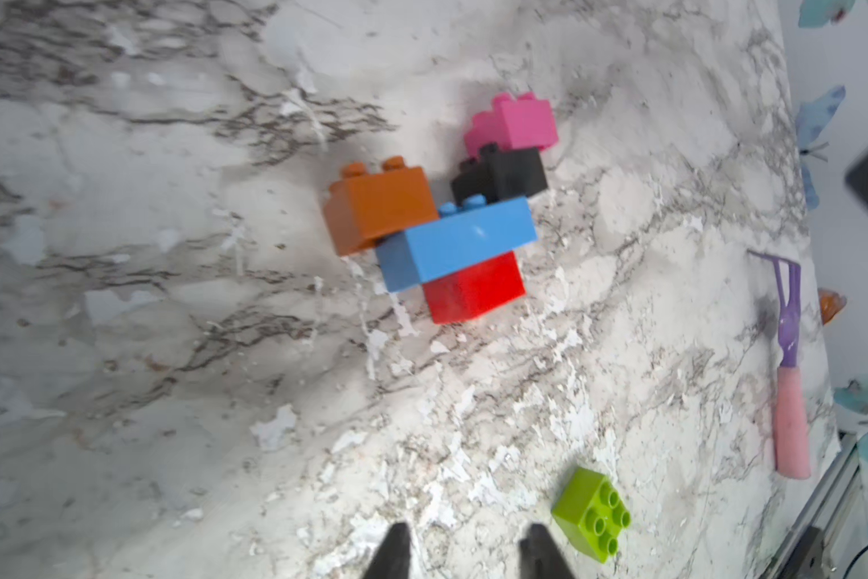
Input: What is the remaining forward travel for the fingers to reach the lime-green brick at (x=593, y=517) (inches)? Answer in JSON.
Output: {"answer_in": 2.9}
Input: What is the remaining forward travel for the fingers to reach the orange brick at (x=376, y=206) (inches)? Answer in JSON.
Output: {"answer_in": 2.9}
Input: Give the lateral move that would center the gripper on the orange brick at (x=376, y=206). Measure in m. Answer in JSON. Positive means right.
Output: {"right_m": -0.030}
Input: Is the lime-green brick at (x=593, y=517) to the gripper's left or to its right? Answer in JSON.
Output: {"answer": "right"}
